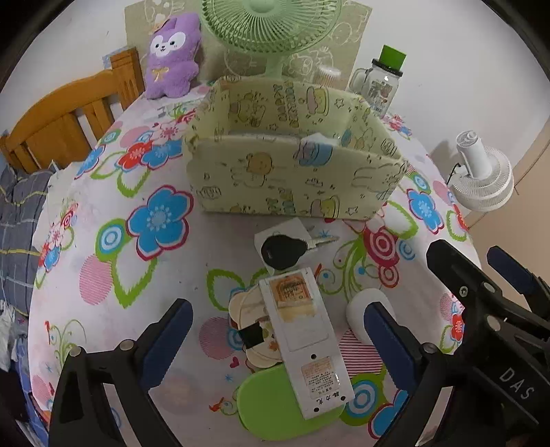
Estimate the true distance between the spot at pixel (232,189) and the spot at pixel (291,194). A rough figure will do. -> Around 0.05 m.
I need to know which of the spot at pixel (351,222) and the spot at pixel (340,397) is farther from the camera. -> The spot at pixel (351,222).
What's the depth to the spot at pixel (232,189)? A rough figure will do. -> Around 0.18 m.
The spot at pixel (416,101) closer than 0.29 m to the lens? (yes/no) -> No.
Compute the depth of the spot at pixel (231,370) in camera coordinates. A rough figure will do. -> Around 0.15 m.
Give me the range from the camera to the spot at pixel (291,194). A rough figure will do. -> Around 0.19 m.
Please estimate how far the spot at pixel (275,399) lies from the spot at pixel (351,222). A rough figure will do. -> Around 0.20 m.
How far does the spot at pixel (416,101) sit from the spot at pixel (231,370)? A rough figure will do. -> Around 0.78 m.
